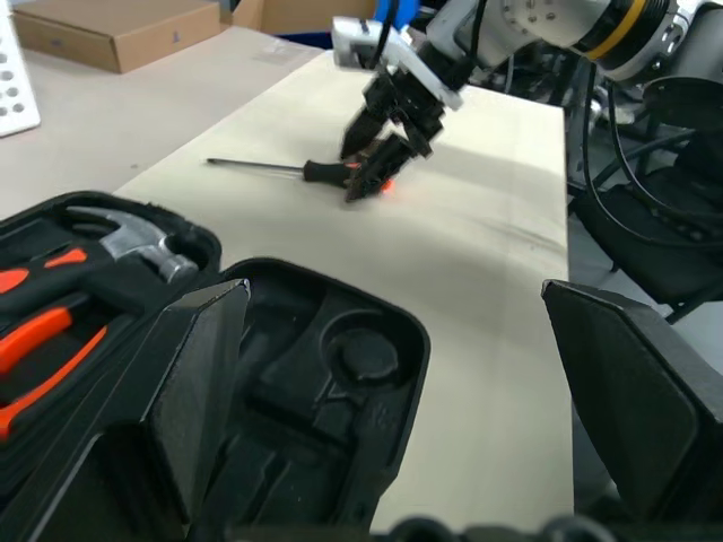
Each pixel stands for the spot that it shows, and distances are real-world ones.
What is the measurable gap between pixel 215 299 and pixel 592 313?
0.231 ft

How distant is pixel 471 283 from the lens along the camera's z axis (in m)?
0.345

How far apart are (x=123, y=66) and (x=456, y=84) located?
16.93 inches

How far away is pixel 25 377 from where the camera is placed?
0.215 m

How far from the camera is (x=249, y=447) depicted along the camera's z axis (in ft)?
0.676

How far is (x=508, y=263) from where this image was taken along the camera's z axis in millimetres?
371

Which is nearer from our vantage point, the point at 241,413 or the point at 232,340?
the point at 232,340

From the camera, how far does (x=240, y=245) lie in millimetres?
334

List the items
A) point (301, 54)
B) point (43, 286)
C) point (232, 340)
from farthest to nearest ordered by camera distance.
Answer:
point (301, 54)
point (43, 286)
point (232, 340)

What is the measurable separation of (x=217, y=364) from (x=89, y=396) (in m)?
0.024

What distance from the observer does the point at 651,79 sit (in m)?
0.312

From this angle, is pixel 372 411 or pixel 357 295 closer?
pixel 372 411

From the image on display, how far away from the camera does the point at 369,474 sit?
0.205m

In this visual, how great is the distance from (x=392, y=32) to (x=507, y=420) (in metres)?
0.289

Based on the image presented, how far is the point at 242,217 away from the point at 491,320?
210 mm

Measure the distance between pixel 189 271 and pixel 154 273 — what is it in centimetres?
2.1

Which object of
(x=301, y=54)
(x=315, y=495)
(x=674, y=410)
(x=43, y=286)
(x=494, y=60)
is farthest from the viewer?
(x=301, y=54)

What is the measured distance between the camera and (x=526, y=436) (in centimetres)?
25.5

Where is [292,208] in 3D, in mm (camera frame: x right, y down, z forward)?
(-59, -56, 382)

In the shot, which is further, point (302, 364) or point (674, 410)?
point (302, 364)

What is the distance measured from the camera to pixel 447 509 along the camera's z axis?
217mm

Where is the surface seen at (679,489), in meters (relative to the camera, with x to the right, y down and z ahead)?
(0.046, 0.031, 0.063)

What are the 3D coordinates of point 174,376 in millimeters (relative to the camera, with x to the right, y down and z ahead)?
(-27, 15, 64)
